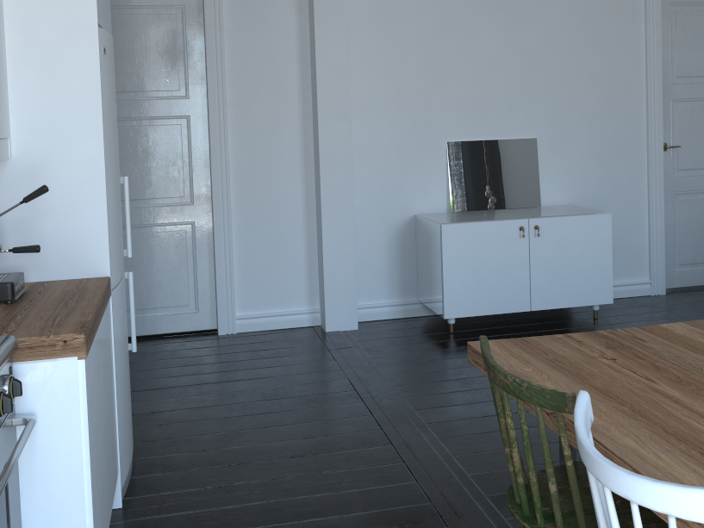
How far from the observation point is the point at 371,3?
16.7 feet

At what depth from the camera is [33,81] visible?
263cm

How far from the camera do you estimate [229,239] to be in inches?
202

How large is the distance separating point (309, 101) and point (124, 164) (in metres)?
1.31

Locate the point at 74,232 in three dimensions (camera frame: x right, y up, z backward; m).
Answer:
(-1.01, 0.12, -2.76)

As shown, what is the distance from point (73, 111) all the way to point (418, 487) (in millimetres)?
1927

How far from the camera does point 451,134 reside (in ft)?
17.6

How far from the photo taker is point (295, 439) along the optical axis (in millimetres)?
3546

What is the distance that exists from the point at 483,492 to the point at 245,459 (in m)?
1.00

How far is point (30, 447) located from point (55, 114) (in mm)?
1191

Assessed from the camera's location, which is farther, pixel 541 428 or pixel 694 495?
pixel 541 428

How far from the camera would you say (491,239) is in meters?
4.98

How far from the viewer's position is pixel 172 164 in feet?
16.5

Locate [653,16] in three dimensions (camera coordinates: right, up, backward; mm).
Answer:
(2266, 1846, -5547)

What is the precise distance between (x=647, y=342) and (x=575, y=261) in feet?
9.21

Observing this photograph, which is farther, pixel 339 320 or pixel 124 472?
pixel 339 320

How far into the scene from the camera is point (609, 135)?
5.65 meters

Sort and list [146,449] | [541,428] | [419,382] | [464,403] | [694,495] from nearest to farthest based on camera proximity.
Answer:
[694,495], [541,428], [146,449], [464,403], [419,382]

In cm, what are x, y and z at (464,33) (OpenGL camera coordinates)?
(81, 164, -527)

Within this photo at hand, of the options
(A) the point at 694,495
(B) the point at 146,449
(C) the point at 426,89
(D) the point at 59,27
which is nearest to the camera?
(A) the point at 694,495

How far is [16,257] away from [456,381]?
7.88 feet

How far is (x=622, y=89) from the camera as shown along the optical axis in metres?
5.62
